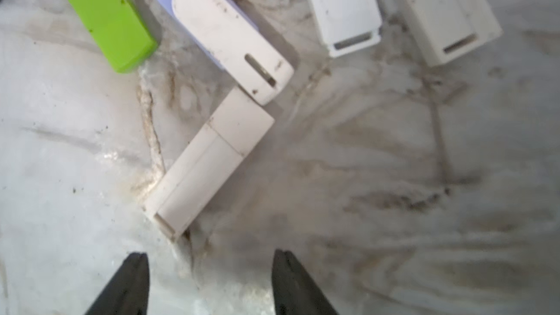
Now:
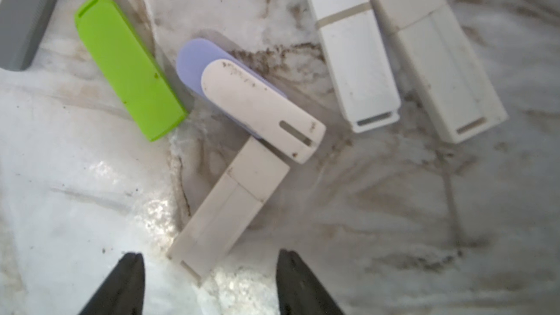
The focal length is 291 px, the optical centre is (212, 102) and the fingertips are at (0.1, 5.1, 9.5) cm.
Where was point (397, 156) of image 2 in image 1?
[379, 85]
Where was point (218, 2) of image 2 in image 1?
out of view
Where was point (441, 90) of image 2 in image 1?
[427, 5]
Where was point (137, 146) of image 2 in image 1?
[107, 81]
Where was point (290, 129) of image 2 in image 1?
[255, 65]
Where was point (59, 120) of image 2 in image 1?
[30, 56]
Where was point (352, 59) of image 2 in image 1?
out of view
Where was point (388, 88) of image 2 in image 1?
[367, 4]
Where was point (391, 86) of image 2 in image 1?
[371, 2]
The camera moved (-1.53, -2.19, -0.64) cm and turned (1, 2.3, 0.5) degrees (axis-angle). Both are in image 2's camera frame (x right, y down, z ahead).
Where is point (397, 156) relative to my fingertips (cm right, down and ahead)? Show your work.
In image 1: (379, 85)
Lens distortion: small
Without the rotation = (379, 85) rotated by (-1, -2.3, -0.5) degrees = (364, 89)
Parallax in y = 89 - 156 = -67 px
Pixels from centre = 89 - 102 = -13 px
Depth = (focal length * move down - pixels from centre * move ahead) / parallax = (291 * (-2.19) - (-13) * (-0.64)) / (-67) = (-637.29 - 8.32) / (-67) = -645.61 / (-67) = 9.6 cm
Right of the camera = (x - centre x) * depth / focal length = (397 - 212) * 9.6 / 291 = 6.1 cm
Down from the camera = (y - centre y) * depth / focal length = (156 - 102) * 9.6 / 291 = 1.8 cm
Offset = (right, down, depth) - fingertips = (6.1, 1.8, 9.6) - (0.1, 5.1, 9.5) = (6.0, -3.3, 0.1) cm
Between the fingers? no
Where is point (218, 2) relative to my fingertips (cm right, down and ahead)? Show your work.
In image 1: out of view, so can't triangulate
Depth ≈ 11.2 cm
Right of the camera ≈ 0.2 cm
Down from the camera ≈ -3.6 cm
Offset = (right, down, depth) - fingertips = (0.2, -3.6, 11.2) - (0.1, 5.1, 9.5) = (0.1, -8.7, 1.7) cm
Between the fingers? no
